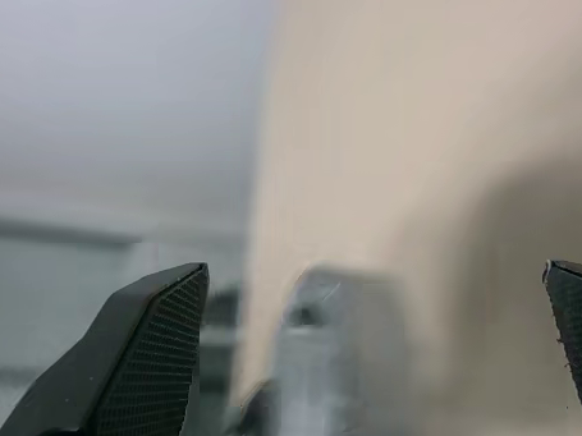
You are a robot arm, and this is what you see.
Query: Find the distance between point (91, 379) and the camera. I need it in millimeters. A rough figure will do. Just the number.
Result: 62
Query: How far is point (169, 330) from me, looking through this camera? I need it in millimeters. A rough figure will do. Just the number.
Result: 81
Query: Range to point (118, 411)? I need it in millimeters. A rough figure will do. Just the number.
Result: 63
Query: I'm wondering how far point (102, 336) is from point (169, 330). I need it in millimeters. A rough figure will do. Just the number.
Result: 13
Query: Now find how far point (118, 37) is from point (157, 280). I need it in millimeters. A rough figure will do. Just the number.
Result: 841
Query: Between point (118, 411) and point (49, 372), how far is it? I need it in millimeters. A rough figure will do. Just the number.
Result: 11
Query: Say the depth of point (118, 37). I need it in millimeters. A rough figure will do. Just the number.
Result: 830
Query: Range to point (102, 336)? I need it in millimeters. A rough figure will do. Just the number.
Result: 70
